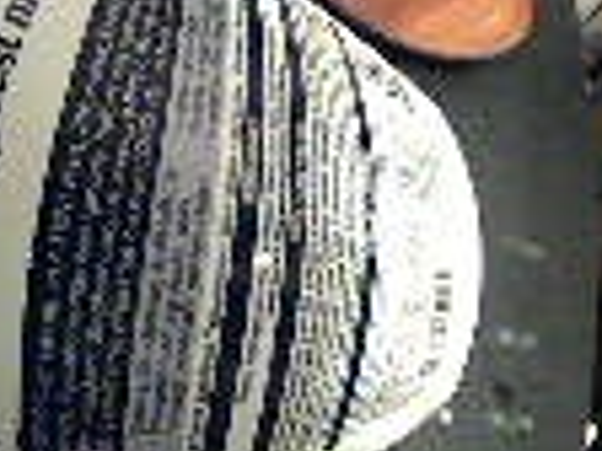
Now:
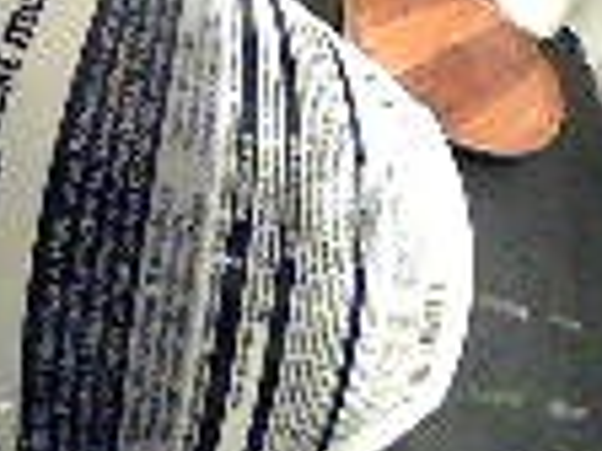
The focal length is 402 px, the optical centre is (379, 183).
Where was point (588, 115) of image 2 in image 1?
[562, 25]
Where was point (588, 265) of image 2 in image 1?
[550, 185]
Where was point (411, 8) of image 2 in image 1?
out of view
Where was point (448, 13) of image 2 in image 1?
out of view
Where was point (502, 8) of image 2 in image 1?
out of view
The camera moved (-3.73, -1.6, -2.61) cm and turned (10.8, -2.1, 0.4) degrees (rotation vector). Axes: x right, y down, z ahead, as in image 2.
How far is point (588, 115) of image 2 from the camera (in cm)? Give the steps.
Match in image 1: (562, 25)
Lens distortion: too large to triangulate
Depth ~ 51.9 cm
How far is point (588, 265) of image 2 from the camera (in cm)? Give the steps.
Match in image 1: (550, 185)
Lens distortion: too large to triangulate
Depth ~ 37.8 cm
